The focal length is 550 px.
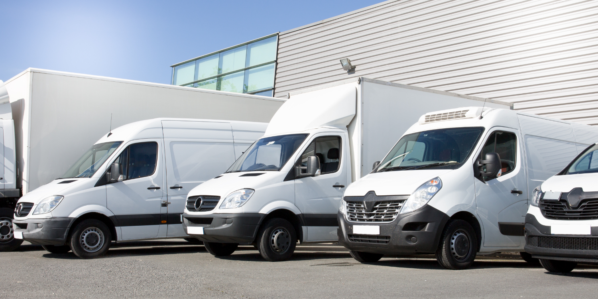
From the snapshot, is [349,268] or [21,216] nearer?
[349,268]

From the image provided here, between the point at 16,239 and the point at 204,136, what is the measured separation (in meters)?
3.91

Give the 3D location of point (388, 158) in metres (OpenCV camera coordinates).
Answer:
(1.37, 0.14, 8.38)

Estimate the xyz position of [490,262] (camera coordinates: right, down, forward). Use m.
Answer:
(2.95, 1.74, 8.45)

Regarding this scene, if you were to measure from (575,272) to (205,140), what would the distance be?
262 inches

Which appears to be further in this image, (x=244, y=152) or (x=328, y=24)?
(x=328, y=24)

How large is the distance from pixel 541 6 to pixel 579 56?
5.58 feet

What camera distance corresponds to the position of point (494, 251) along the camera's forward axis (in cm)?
756

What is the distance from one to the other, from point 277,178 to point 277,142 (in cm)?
92

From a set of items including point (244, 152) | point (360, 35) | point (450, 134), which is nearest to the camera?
point (450, 134)

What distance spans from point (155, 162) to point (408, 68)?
9.46m

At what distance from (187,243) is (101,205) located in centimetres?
381

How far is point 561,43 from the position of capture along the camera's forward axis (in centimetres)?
1371

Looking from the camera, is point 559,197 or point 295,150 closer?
point 559,197

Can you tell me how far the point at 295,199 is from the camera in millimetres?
8625

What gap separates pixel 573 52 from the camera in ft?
44.2

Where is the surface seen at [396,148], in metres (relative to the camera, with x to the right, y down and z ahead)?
(1.50, -0.02, 8.50)

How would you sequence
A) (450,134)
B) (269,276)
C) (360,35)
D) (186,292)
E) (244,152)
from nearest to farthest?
1. (186,292)
2. (269,276)
3. (450,134)
4. (244,152)
5. (360,35)

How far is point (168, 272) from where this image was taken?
7.07 metres

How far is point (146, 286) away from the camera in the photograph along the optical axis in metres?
5.98

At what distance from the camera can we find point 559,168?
8.81 m

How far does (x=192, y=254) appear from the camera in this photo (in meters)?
9.74

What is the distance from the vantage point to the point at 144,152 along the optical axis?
988 cm
